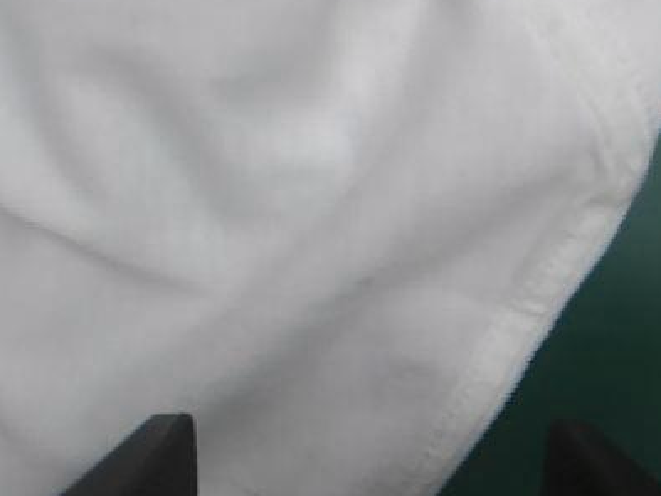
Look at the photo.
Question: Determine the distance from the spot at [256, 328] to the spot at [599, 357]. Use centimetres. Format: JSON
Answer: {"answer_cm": 6.3}

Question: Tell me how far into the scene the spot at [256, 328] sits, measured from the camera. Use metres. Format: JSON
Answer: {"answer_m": 0.152}

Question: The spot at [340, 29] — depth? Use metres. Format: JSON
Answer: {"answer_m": 0.148}

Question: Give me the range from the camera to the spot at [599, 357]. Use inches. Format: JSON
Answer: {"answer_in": 6.0}

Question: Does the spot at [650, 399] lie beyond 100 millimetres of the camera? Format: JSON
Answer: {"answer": true}

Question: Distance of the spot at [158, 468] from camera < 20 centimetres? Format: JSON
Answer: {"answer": true}

